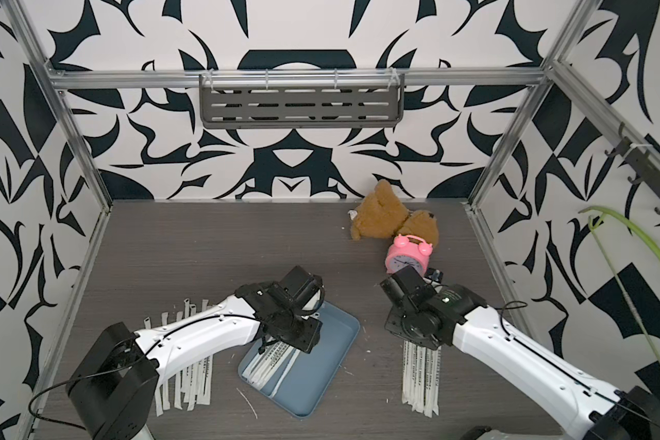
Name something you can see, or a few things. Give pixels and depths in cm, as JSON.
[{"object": "brown teddy bear", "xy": [382, 215], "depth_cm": 107.6}]
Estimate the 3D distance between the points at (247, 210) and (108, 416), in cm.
87.2
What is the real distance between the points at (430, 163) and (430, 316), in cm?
72.3
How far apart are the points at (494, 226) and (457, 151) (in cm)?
26.0
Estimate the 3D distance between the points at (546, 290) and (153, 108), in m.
1.10
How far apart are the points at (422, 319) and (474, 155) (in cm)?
76.6
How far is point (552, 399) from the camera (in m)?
0.46
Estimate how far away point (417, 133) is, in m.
1.09
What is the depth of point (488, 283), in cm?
105.7
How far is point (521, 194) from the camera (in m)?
1.06
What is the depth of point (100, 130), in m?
1.07
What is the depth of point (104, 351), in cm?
46.3
